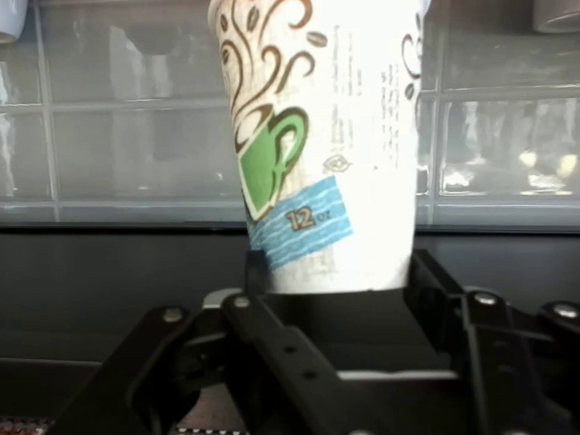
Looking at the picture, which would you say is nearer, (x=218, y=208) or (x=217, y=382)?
(x=217, y=382)

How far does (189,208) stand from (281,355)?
0.39 m

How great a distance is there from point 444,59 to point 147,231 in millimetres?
330

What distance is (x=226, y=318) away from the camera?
12.0cm

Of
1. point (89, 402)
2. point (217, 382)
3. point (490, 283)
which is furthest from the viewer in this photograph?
point (490, 283)

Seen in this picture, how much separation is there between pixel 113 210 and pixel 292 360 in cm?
43.3

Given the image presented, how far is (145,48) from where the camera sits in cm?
43.6

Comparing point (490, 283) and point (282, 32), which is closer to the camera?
point (282, 32)

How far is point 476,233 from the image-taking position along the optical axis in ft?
1.48

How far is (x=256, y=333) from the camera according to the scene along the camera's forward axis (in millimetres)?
101

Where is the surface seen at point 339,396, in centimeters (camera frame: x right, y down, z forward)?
(0.9, 3.2, 7.9)

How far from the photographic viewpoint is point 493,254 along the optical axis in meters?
0.41

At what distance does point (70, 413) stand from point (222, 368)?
0.148ft

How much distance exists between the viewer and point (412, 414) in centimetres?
8.6

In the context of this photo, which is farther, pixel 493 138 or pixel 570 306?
pixel 493 138

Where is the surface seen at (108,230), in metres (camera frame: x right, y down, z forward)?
(-0.186, 0.013, 0.440)

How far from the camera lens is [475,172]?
0.45 meters

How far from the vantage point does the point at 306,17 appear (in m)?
0.15

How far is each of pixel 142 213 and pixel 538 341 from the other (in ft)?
1.39

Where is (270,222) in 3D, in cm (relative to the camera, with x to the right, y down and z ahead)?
(-0.7, 0.2, 16.0)

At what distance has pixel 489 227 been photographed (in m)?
0.45

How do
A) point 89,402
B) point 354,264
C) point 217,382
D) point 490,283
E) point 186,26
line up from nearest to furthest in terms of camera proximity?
point 89,402 → point 217,382 → point 354,264 → point 490,283 → point 186,26
